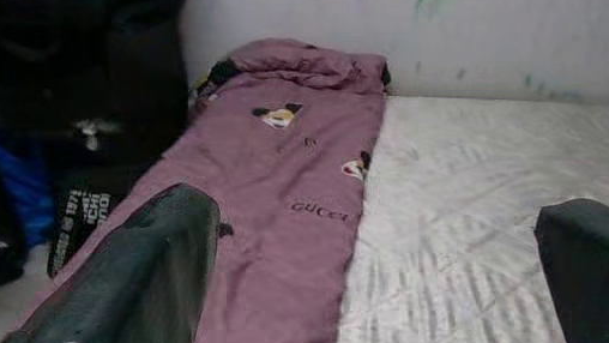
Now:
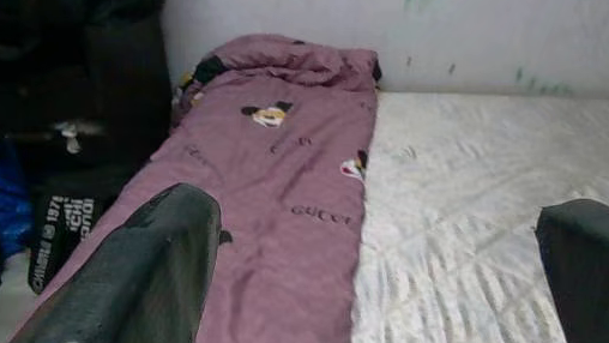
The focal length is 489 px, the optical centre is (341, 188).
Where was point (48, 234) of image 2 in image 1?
[66, 226]
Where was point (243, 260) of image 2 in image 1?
[242, 252]
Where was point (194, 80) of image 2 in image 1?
[209, 82]
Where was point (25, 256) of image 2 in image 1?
[46, 247]
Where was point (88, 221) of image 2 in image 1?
[103, 214]
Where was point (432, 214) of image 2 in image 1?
[428, 213]
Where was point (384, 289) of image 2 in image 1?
[374, 283]
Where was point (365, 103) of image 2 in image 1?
[372, 106]
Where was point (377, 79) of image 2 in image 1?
[385, 83]
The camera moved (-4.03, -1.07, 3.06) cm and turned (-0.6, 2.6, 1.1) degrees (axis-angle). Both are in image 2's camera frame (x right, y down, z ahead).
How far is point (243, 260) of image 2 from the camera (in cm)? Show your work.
In image 1: (242, 252)
Lens distortion: small
With the camera's turn undone = (242, 252) rotated by (0.6, -2.6, -1.1) degrees = (220, 250)
Parallax in x = 220 − 243 = -23 px
Pixels from centre = 220 − 341 = -121 px
Depth = (focal length × move right − pixels from centre × move ahead) / parallax = (489 × (-4.03) − (-121) × 3.06) / (-23) = (-1970.67 − (-370.26)) / (-23) = -1600.41 / (-23) = 69.6 cm
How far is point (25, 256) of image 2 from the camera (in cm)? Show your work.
In image 1: (46, 247)
Lens distortion: small
With the camera's turn undone = (46, 247) rotated by (0.6, -2.6, -1.1) degrees = (16, 249)
Parallax in x = 16 − 25 = -9 px, too small to triangulate
Depth ≈ 133.8 cm
